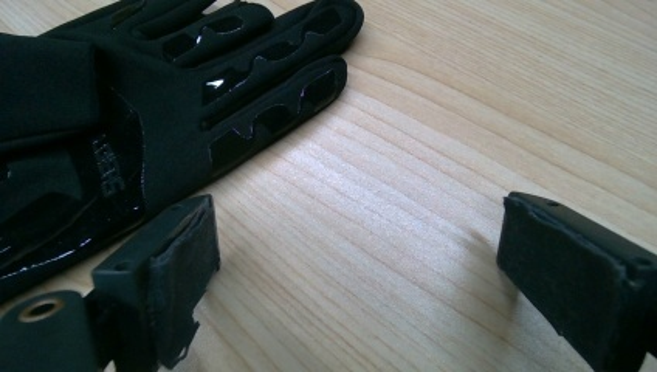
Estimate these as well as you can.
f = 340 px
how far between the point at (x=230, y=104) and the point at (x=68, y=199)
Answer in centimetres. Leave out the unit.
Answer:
6.0
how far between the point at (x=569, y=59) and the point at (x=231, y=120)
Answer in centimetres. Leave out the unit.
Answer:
14.4
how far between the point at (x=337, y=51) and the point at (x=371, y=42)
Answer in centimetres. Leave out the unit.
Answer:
1.8
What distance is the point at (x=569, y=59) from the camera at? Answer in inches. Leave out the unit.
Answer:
5.7
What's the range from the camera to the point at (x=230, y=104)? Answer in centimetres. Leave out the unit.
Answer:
12.2
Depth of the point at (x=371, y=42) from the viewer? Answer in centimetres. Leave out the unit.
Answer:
14.9
